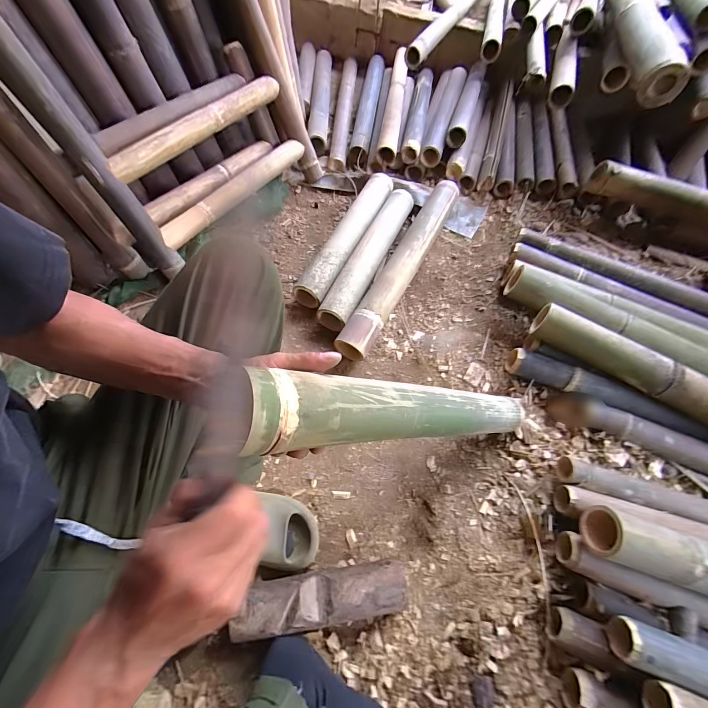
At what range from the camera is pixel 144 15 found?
2.219 ft

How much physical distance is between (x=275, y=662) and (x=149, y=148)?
3.115 ft

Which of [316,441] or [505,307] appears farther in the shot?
[505,307]

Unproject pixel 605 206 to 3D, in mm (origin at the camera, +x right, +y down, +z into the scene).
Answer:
(776, -455, 1035)

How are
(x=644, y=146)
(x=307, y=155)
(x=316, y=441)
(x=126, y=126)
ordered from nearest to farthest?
1. (x=316, y=441)
2. (x=126, y=126)
3. (x=307, y=155)
4. (x=644, y=146)

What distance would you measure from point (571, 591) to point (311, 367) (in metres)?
0.596

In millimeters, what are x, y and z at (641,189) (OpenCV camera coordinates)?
(805, -461, 943)

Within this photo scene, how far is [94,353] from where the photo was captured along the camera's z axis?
0.306m

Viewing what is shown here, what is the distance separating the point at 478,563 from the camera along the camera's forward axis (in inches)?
22.33

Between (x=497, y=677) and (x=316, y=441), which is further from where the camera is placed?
(x=497, y=677)

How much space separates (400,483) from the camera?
0.629m

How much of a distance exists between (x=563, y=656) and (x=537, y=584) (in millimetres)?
94

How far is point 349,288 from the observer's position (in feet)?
2.487

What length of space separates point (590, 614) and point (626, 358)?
46.1cm

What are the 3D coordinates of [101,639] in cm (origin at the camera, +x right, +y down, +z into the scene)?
(-15.8, 17.8, 19.5)

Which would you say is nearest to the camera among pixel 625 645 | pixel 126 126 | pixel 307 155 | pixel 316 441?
pixel 316 441

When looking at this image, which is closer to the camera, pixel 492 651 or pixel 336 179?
pixel 492 651

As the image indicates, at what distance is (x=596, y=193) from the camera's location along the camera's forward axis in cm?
99.3

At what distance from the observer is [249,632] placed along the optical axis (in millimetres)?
460

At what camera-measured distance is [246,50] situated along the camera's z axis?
793mm

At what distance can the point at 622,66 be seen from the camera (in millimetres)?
909

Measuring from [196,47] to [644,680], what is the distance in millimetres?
1432

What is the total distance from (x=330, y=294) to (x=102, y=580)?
1.986 feet
